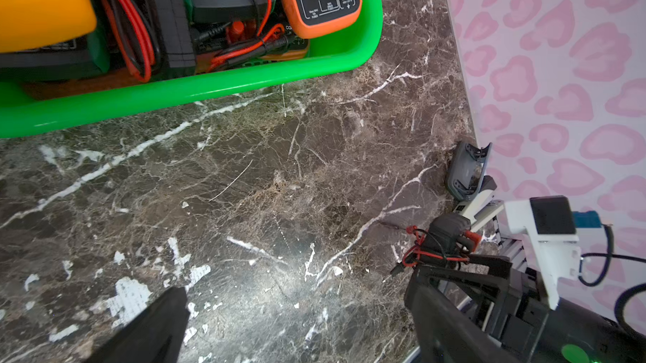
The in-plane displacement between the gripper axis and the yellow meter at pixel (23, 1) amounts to 12.1cm left and 10.1cm up.
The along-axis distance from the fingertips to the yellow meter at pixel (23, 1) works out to 6.1cm.
